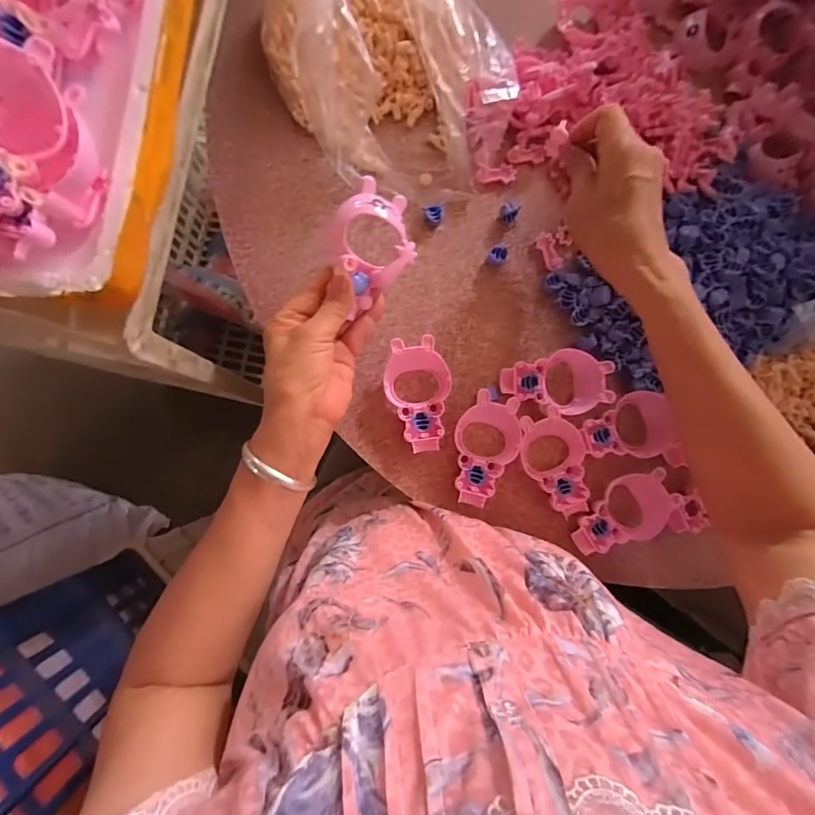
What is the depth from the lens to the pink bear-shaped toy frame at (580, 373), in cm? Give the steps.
Opposite edges: (504, 394), (609, 362)
Actual size across the line of sight ~ 10.6 cm
Size in pixels = sqrt((609 - 504)**2 + (394 - 362)**2) = 110 px
Focal length ~ 410 px
Distance = focal length * actual size / size in pixels = 410 * 10.6 / 110 = 39.5 cm
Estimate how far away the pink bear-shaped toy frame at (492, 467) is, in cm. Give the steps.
Opposite edges: (510, 397), (479, 507)
Actual size across the line of sight ~ 10.8 cm
Size in pixels = sqrt((510 - 479)**2 + (507 - 397)**2) = 114 px
Distance = focal length * actual size / size in pixels = 410 * 10.8 / 114 = 38.8 cm
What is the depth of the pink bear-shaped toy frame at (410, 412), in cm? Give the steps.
Opposite edges: (400, 339), (414, 454)
Actual size across the line of sight ~ 10.8 cm
Size in pixels = sqrt((414 - 400)**2 + (454 - 339)**2) = 116 px
Distance = focal length * actual size / size in pixels = 410 * 10.8 / 116 = 38.2 cm
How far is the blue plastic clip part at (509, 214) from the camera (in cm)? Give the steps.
Opposite edges: (513, 201), (504, 225)
Actual size across the line of sight ~ 2.6 cm
Size in pixels = sqrt((513 - 504)**2 + (225 - 201)**2) = 26 px
Distance = focal length * actual size / size in pixels = 410 * 2.6 / 26 = 41.0 cm
